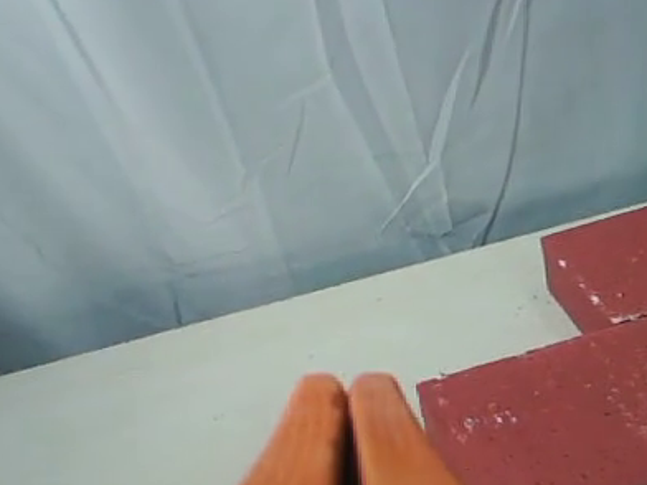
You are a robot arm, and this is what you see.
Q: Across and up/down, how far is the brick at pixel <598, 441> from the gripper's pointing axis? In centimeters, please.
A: Go 13.6 centimeters right and 18.8 centimeters down.
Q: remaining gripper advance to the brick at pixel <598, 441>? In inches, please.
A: Still 10.4 inches.
